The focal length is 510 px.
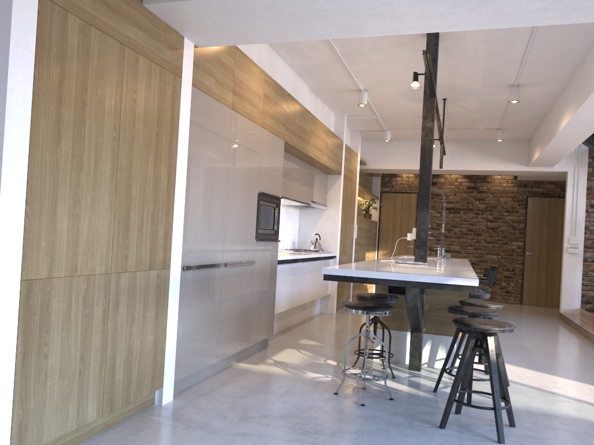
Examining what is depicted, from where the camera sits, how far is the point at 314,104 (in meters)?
6.40

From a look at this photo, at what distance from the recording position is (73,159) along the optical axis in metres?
2.31

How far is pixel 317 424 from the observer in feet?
9.69

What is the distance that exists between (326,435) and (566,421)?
1.61 m

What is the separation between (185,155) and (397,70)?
9.92ft

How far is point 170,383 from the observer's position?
319 cm

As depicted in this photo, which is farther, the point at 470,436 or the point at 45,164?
the point at 470,436

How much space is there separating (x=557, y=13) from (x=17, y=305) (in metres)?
2.82

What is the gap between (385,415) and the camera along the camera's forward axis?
3167mm

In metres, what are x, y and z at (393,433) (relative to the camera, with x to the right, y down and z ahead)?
(0.54, 1.14, 2.89)

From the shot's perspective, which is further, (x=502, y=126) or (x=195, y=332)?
(x=502, y=126)

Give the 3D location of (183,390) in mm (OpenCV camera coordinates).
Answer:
(-763, 1071, 3443)

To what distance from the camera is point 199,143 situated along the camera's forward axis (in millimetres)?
3391

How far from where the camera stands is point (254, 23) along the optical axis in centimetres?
288

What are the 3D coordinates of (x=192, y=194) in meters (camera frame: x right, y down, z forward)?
(-0.68, -0.23, 3.33)

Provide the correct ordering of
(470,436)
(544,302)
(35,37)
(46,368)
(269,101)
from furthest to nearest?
1. (544,302)
2. (269,101)
3. (470,436)
4. (46,368)
5. (35,37)

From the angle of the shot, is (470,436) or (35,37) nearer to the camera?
(35,37)

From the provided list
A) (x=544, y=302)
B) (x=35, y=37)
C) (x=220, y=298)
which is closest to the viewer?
(x=35, y=37)

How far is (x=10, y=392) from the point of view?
2.04 m

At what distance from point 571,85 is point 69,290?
5133 mm

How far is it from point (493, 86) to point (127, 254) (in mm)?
4650

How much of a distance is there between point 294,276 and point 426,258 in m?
1.76

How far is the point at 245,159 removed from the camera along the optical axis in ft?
13.5
